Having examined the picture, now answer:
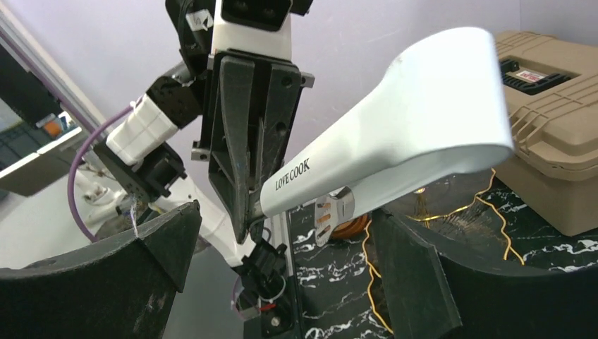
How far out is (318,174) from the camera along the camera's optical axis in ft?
0.356

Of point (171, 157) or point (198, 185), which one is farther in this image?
point (198, 185)

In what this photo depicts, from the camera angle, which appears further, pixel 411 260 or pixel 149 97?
pixel 149 97

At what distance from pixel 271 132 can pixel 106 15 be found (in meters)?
0.660

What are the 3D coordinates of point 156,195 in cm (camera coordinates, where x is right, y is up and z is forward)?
(-23.5, -3.7, 50.2)

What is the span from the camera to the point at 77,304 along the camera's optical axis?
0.066 metres

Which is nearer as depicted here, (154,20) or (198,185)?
(154,20)

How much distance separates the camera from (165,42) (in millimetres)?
688

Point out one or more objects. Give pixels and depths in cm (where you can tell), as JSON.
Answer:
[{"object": "dark stand", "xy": [459, 211]}, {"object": "tan plastic case", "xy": [557, 148], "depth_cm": 42.2}, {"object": "black marbled table", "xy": [331, 297], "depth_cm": 61.2}]

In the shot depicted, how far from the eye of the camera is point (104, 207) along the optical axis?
4.625ft

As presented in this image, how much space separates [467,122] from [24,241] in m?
2.547

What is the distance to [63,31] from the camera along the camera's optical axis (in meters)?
0.654

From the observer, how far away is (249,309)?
2.193 feet

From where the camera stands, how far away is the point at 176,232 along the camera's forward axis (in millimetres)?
120

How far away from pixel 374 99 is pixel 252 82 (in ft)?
0.489

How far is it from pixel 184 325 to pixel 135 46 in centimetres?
65.5

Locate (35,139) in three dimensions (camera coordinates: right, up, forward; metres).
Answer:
(-2.106, 0.264, 2.412)

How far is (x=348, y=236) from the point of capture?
71.6 centimetres
